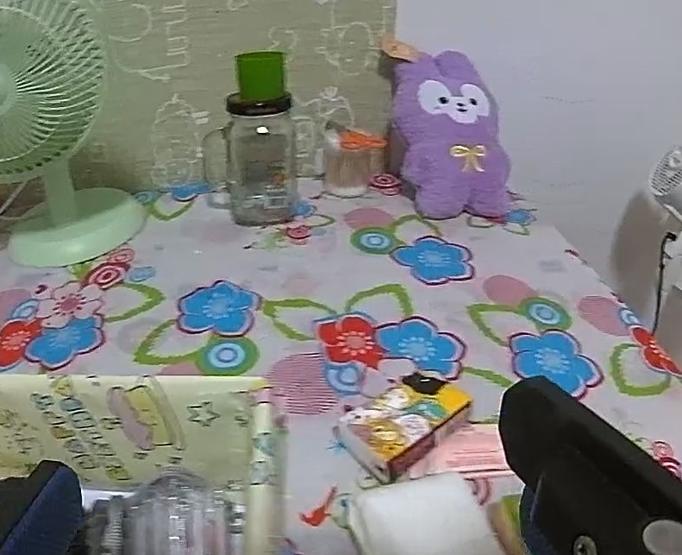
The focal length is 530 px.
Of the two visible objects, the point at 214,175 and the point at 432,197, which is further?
the point at 214,175

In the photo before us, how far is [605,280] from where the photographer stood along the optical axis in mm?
920

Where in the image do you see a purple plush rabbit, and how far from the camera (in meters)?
[453,135], 0.589 meters

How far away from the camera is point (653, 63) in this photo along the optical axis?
70.2 cm

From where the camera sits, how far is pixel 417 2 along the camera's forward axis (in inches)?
24.16

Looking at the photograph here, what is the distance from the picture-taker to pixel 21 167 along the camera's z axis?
429mm

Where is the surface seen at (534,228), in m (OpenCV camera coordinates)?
(0.230, -0.060, 0.602)

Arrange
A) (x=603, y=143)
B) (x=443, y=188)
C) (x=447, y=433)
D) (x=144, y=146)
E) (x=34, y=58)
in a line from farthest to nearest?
(x=603, y=143), (x=144, y=146), (x=443, y=188), (x=34, y=58), (x=447, y=433)

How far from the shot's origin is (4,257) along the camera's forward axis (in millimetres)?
526

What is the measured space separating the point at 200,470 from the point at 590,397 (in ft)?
0.941

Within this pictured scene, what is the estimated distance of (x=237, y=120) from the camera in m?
0.527

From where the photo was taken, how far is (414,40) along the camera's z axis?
642 mm

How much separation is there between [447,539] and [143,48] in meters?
0.613

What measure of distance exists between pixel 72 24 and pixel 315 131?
0.366m

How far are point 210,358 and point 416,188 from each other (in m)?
0.337

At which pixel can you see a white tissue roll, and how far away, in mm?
(430,553), 237 mm

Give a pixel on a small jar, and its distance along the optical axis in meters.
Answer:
(348, 160), 0.626 meters

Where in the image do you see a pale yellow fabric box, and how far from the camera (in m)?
(85, 437), 0.246 m

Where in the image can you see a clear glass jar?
(176, 549)

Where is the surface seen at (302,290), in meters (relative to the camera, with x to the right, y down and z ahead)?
(-0.035, 0.012, 0.477)

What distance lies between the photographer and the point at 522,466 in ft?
0.282

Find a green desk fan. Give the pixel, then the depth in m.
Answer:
(8, 109), 0.376 m

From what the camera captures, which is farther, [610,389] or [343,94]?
[343,94]
